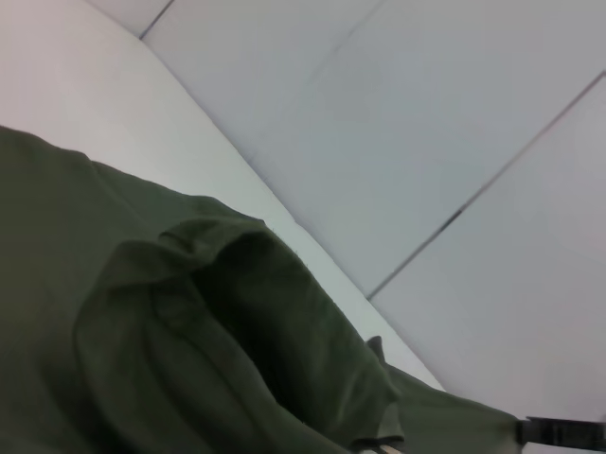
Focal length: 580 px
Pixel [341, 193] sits 1.03 m from the camera.
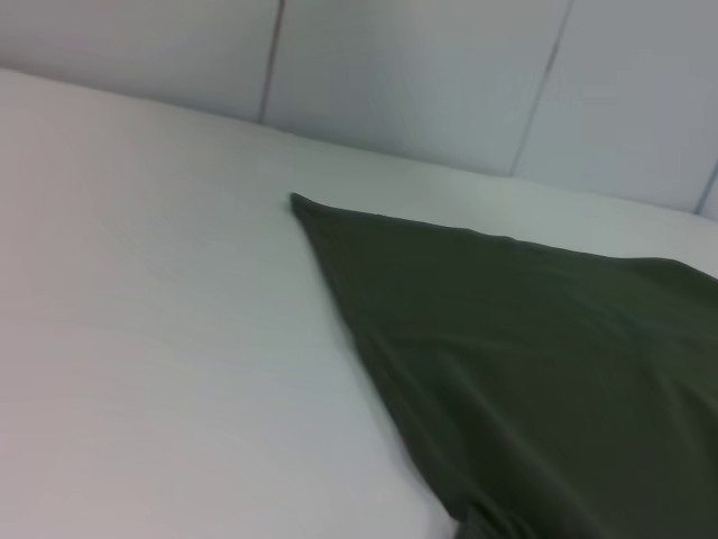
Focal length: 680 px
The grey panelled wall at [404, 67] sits 0.95 m from the camera.
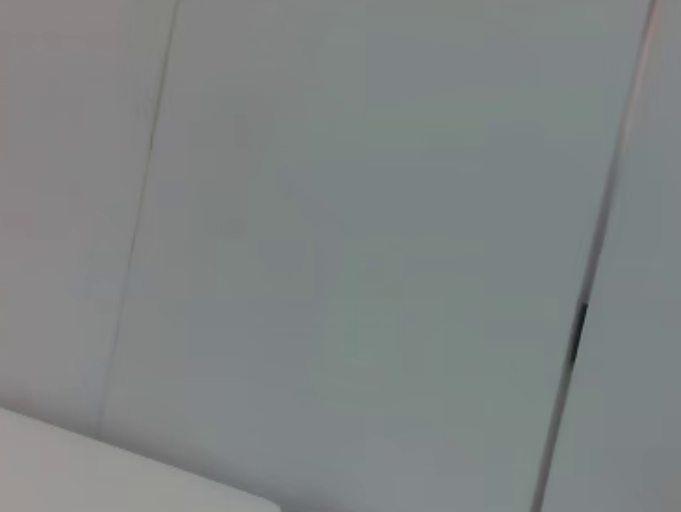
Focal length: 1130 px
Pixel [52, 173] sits 1.00 m from the camera.
